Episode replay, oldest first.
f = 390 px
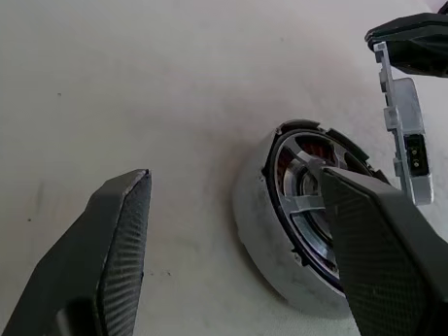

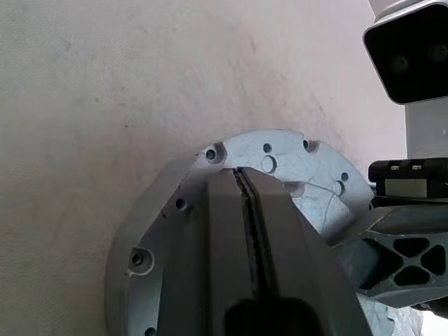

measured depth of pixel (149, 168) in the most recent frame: 13.9 cm
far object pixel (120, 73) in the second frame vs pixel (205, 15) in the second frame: pixel (205, 15) in the second frame
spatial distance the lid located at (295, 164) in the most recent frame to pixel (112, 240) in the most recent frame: 6.6 cm
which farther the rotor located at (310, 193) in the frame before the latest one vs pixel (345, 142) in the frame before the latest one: pixel (345, 142) in the frame before the latest one
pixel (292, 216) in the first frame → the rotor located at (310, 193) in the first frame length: 2.0 cm
